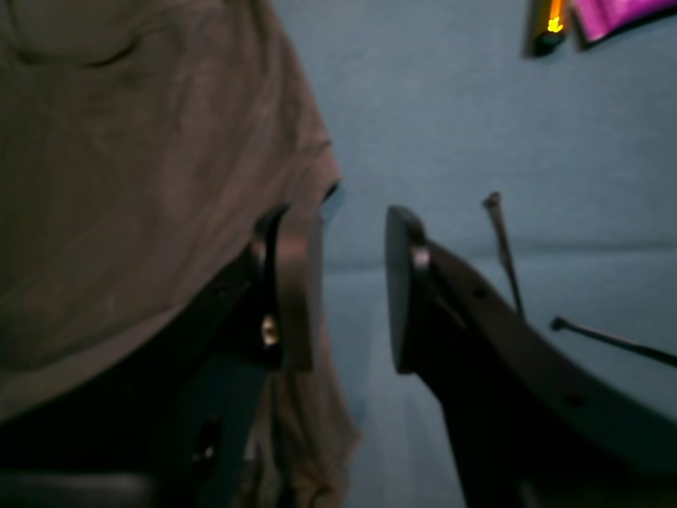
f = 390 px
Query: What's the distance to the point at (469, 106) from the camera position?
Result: 20.2 cm.
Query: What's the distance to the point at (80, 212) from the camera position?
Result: 24.8 cm.
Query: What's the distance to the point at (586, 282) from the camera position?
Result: 18.3 cm.
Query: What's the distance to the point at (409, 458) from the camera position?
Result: 19.0 cm.
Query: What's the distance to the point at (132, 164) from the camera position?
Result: 24.3 cm.
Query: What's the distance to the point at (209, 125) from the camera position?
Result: 23.3 cm.
